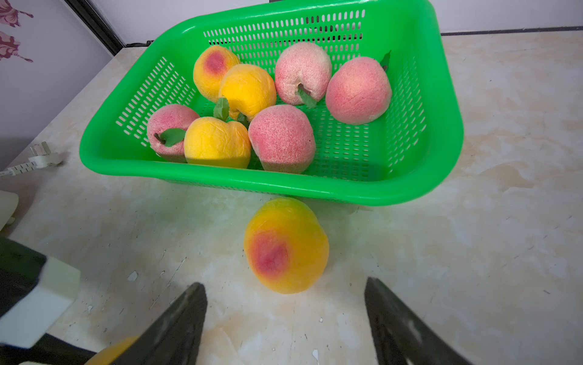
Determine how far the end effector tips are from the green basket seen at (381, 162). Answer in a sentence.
The gap from the gripper tips to the green basket seen at (381, 162) is around 199 millimeters.
